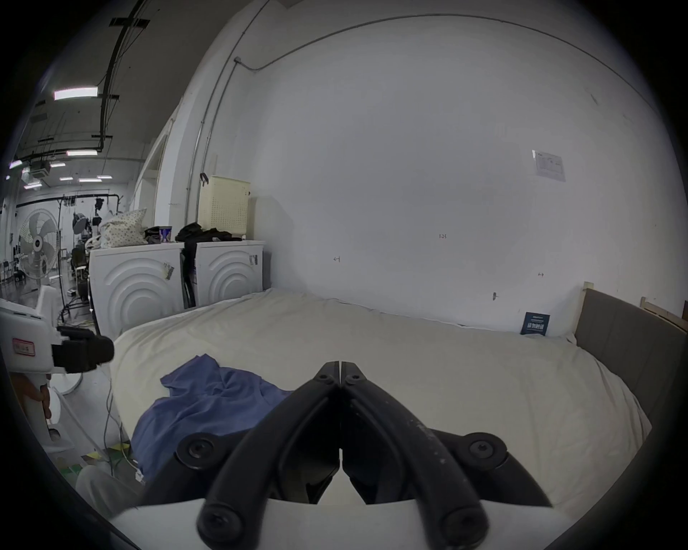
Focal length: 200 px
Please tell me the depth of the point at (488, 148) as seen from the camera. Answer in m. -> Maybe 0.796m.
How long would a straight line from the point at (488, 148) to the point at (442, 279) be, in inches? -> Best guess: 32.2in.
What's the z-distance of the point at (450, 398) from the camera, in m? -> About 0.425m.
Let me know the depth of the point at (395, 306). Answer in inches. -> Approximately 46.1in.
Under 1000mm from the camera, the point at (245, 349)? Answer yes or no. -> Yes
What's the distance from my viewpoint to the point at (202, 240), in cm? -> Depth: 105.2cm.
